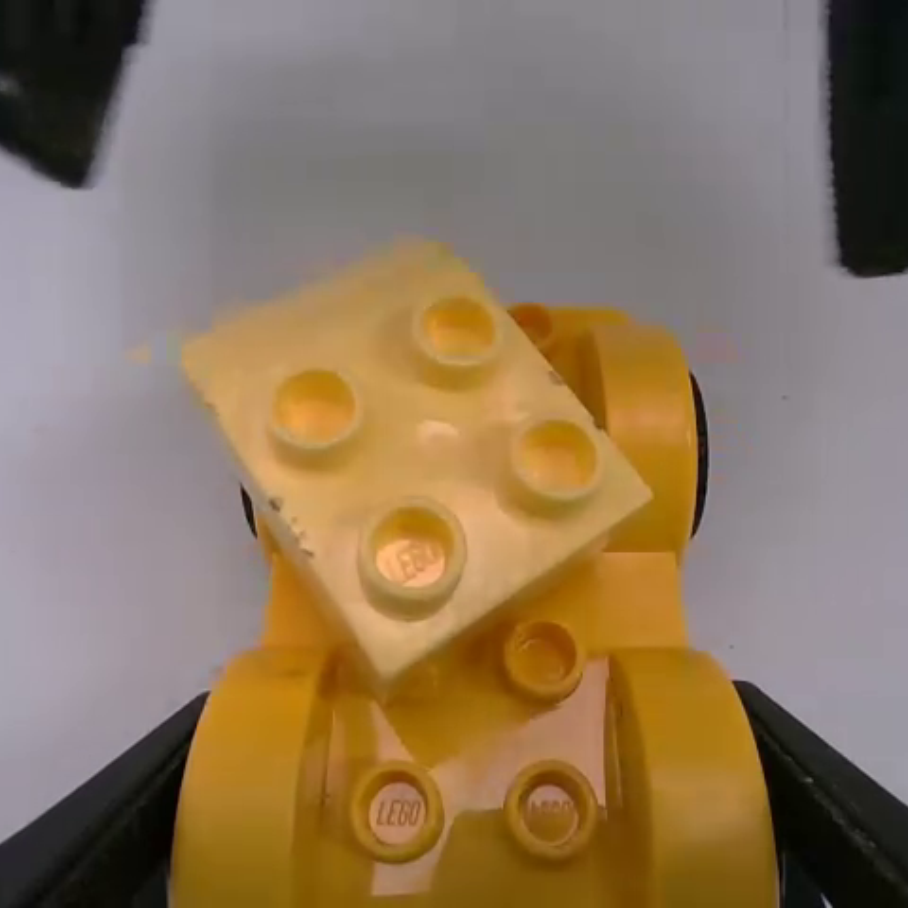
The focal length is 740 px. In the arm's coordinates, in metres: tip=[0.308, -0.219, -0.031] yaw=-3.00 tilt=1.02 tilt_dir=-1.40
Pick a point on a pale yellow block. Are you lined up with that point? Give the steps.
Pale yellow block: at (415, 473)
Where the gripper would land if lowered vertically: (474, 729)
Gap right in the picture ≈ -0.004 m
Gap up in the picture ≈ 0.016 m
Picture right, in the arm's axes = (cos(yaw), sin(yaw)) = (cos(-3.00), sin(-3.00)) = (-0.990, -0.141)
Picture up, in the arm's axes = (-sin(yaw), cos(yaw)) = (0.141, -0.990)
Move = gap right × picture right + gap up × picture up = -0.004 × (-0.990, -0.141) + 0.016 × (0.141, -0.990) = (0.006, -0.015) m
Goal = tip + move = (0.308, -0.219) + (0.006, -0.015) = (0.314, -0.234) m
Length of the move = √(0.006² + (-0.015)²) = 0.016 m
Lined up (within 0.02 m)? 0.016 < 0.02, so yes
